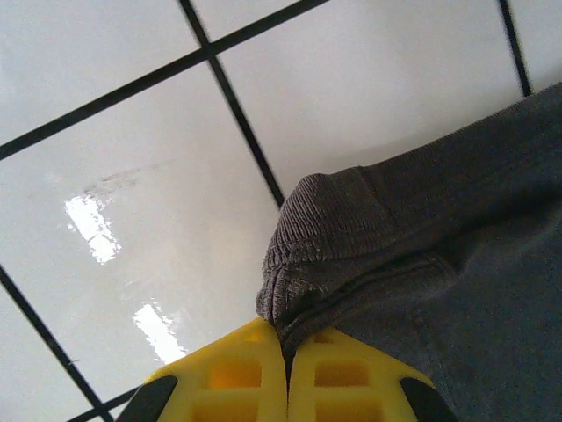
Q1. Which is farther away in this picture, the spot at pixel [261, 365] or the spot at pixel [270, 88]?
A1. spot at pixel [270, 88]

